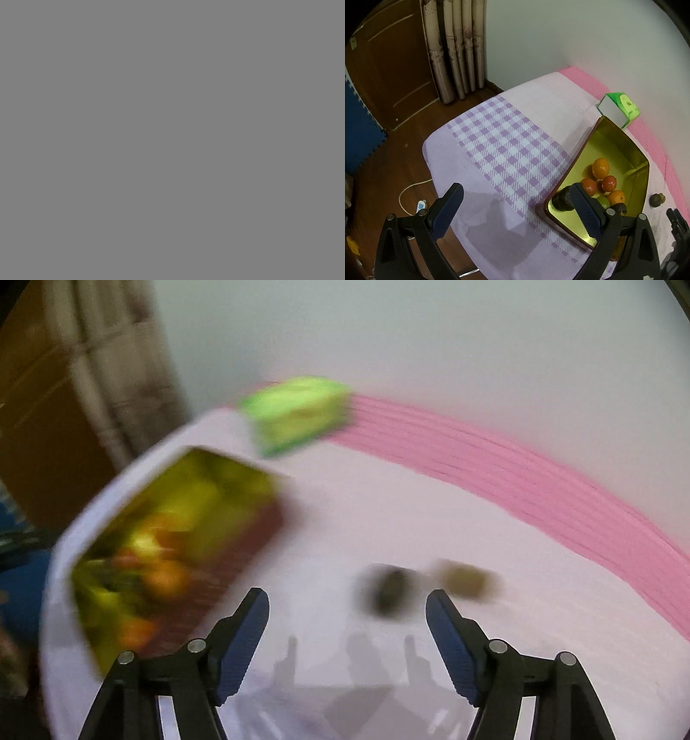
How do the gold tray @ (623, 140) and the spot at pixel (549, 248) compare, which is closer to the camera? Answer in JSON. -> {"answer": "spot at pixel (549, 248)"}
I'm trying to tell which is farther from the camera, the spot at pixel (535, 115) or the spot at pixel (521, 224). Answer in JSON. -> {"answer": "spot at pixel (535, 115)"}
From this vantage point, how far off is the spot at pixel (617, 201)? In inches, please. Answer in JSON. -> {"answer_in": 6.5}
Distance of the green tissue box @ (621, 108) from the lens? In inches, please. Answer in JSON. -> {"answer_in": 9.9}
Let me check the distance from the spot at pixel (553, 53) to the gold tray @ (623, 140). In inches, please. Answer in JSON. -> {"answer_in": 19.6}
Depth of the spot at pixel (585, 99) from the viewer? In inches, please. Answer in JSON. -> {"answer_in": 13.3}
